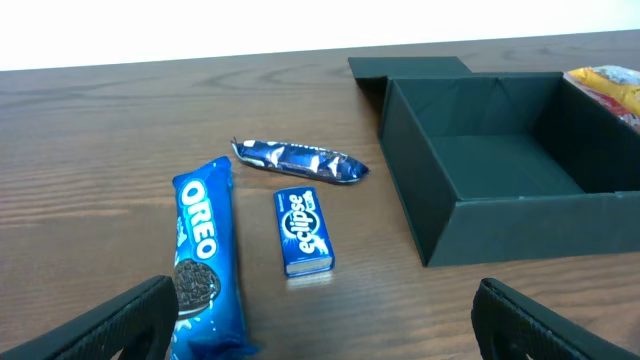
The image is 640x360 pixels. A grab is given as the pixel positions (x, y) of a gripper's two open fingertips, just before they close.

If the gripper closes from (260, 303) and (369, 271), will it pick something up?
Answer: No

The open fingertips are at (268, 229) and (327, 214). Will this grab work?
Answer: Yes

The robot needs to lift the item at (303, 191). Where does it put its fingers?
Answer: [[266, 239], [335, 228]]

